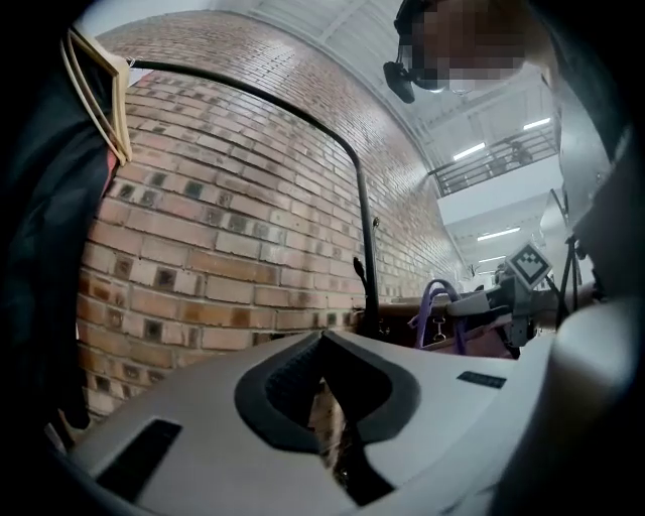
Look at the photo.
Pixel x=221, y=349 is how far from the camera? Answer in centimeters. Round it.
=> 30 cm
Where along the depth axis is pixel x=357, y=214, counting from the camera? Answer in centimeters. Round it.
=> 73 cm
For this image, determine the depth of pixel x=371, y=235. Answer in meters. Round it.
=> 0.35 m
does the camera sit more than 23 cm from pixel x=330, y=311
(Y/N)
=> Y
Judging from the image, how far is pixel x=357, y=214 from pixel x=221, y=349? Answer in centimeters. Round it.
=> 75 cm
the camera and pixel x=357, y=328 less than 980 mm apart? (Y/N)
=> Y
